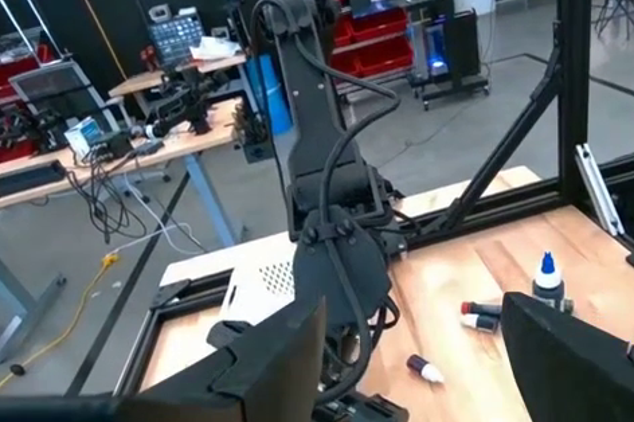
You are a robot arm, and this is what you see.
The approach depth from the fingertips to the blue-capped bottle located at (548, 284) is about 339 millimetres.
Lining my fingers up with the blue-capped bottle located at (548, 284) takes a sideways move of 178 millimetres to the right.
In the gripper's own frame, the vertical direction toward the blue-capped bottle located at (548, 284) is down.
